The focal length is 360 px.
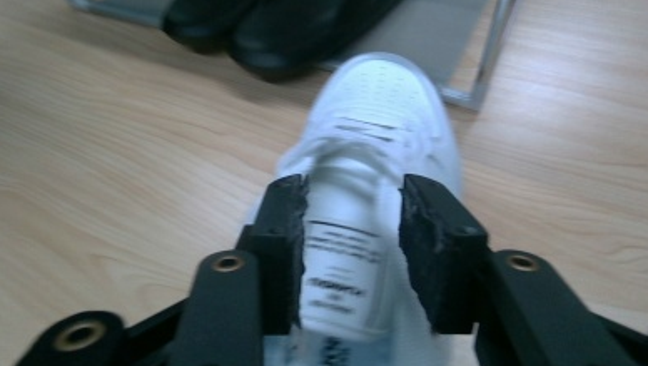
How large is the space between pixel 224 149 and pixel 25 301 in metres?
0.166

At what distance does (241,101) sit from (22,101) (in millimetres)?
224

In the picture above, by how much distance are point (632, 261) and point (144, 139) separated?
0.355 meters

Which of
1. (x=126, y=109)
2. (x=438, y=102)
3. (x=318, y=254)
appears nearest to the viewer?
(x=318, y=254)

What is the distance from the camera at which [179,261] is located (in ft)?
0.787

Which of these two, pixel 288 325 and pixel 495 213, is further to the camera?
pixel 495 213

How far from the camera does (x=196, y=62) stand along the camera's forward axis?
0.360 metres

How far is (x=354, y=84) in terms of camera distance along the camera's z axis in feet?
0.742

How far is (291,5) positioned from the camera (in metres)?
0.336

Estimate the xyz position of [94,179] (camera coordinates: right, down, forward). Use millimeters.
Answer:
(-183, -3, 288)

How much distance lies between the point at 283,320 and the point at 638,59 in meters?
0.374

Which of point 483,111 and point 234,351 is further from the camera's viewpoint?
point 483,111

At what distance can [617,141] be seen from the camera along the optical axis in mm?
258

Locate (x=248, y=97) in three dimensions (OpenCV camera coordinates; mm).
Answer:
(-67, -76, 323)

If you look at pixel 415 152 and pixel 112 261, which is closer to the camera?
pixel 415 152

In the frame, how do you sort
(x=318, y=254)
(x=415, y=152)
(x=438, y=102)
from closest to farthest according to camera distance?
(x=318, y=254)
(x=415, y=152)
(x=438, y=102)

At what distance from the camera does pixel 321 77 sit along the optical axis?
32.9 centimetres

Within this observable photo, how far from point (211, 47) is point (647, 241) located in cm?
38.8

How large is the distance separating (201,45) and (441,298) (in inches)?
13.36

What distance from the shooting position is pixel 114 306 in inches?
8.94

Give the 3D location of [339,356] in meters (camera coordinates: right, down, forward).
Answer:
(0.006, 0.063, 0.131)

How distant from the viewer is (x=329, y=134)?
0.187 m

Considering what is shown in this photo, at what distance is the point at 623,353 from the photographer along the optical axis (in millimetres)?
49
